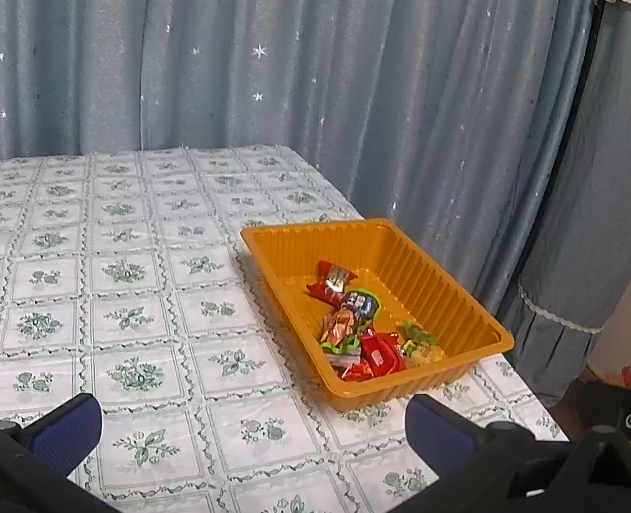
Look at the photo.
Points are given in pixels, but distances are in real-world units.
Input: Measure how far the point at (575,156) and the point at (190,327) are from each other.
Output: 4.0 feet.
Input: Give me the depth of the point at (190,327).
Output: 1.6 feet.
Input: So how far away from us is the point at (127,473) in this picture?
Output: 1.0 feet.
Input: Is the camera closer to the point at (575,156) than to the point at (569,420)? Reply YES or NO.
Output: YES.
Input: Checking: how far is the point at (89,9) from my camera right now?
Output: 2.4 feet.
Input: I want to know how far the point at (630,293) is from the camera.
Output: 4.5 feet.
